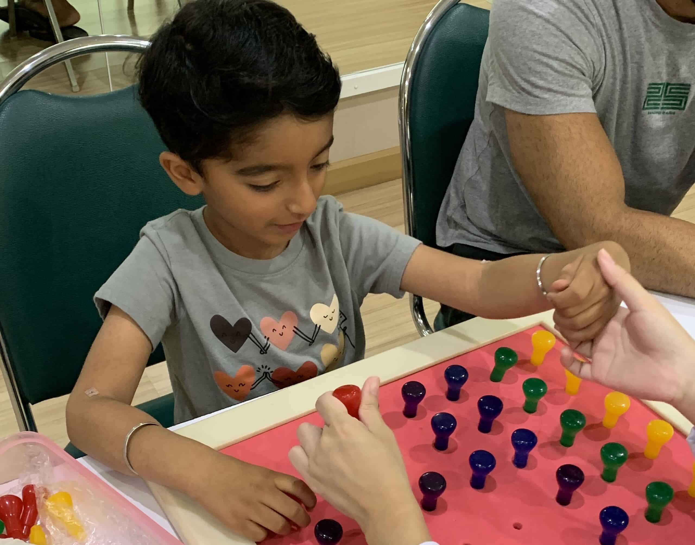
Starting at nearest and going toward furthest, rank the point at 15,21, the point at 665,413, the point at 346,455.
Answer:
the point at 346,455 < the point at 665,413 < the point at 15,21

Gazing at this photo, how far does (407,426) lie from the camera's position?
2.49 ft

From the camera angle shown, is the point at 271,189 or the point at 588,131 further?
the point at 588,131

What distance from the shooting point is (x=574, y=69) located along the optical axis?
1024 mm

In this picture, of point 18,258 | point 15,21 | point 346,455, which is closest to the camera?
point 346,455

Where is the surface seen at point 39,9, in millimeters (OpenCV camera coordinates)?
(-1286, -1096, 2771)

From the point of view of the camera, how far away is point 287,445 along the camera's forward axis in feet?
2.39

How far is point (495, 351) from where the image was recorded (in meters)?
0.84

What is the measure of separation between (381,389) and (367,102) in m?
2.16

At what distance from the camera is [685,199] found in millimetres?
2846

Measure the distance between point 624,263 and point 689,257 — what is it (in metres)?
0.14

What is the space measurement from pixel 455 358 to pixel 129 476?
412 mm

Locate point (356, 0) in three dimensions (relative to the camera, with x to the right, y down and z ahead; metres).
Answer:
(0.04, -1.33, 3.26)

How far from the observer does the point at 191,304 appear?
2.94ft

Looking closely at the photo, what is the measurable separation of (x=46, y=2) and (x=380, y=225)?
7.48ft

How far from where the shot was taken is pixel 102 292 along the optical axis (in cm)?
82

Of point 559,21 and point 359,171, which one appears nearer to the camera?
point 559,21

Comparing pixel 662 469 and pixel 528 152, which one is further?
pixel 528 152

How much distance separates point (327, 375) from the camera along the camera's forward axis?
2.68 feet

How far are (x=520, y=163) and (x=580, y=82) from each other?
152 millimetres

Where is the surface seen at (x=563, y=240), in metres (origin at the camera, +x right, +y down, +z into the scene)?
(0.35, -0.05, 1.07)

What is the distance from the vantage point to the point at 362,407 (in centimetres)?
65

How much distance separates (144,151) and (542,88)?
0.62 meters
